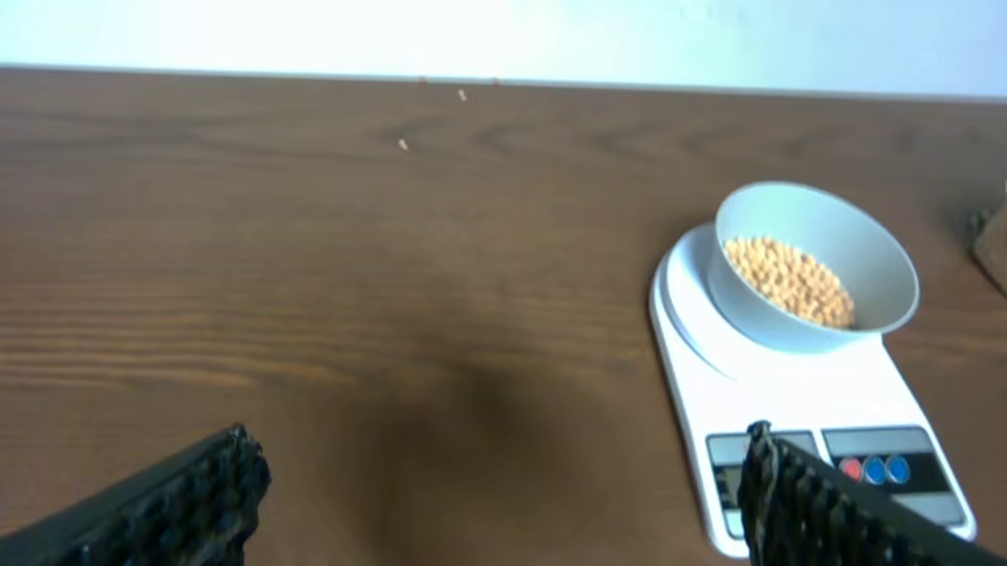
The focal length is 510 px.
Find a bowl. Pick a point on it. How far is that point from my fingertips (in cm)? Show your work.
Where the fingertips would meet: at (502, 465), depth ~ 9.5 cm
Bowl: at (792, 213), depth ~ 34.5 cm
Ahead = object depth - fingertip depth = 34.5 - 9.5 = 25.0 cm
Right of the fingertips ~ 19.4 cm
Down from the fingertips ~ -8.2 cm
Distance = sqrt(ahead**2 + right**2 + down**2) = sqrt(25.0**2 + 19.4**2 + (-8.2)**2) = 32.7 cm
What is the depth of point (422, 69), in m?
0.526
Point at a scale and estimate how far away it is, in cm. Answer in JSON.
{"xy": [834, 398], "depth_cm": 31.1}
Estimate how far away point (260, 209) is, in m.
0.398
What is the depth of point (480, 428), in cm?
30.4
